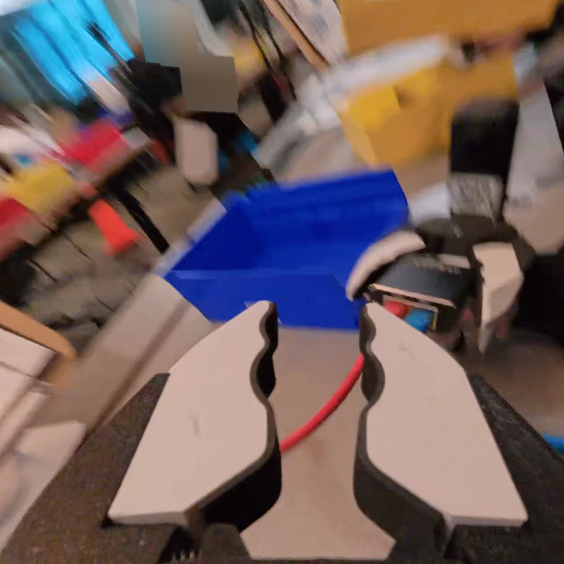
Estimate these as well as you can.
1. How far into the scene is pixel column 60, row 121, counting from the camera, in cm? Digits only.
448.2
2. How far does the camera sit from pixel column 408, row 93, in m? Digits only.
0.797
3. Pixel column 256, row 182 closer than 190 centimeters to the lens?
Yes.
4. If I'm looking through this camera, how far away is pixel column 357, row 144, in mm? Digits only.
801
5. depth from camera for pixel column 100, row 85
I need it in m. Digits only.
5.503
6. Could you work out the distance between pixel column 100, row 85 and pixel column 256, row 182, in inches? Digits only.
217.6
